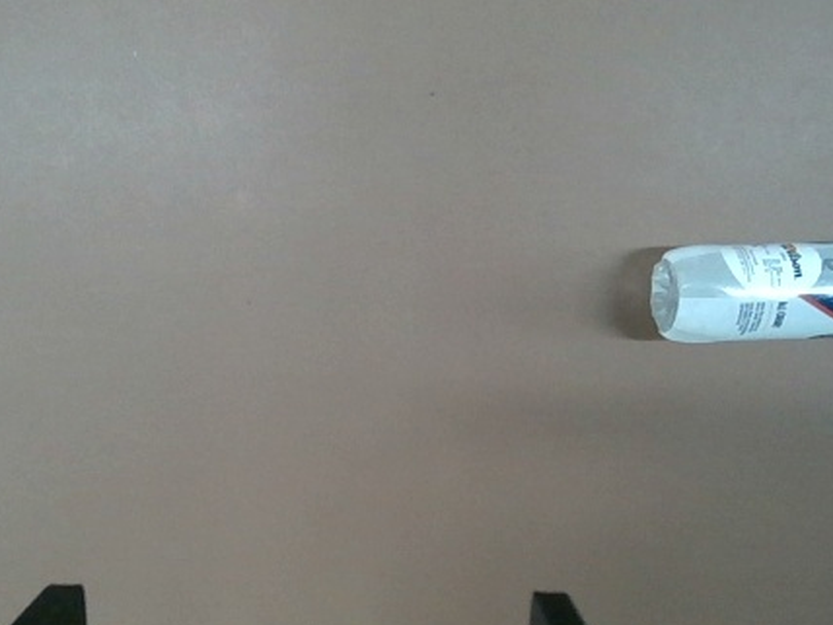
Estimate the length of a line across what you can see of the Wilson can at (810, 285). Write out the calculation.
Actual span ≈ 6.9 cm
Endpoints: (810, 243), (812, 337)
Span in the image = sqrt((812 - 810)^2 + (337 - 243)^2) = 94 px
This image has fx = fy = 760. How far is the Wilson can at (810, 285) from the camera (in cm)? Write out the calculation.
Depth = focal length * actual span / span in the image = 760 * 6.9 / 94 = 55.8 cm
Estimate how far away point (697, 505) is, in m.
0.655
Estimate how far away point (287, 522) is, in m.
0.669
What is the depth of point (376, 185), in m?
0.606
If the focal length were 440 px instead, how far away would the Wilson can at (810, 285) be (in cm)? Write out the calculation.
Depth = focal length * actual span / span in the image = 440 * 6.9 / 94 = 32.3 cm
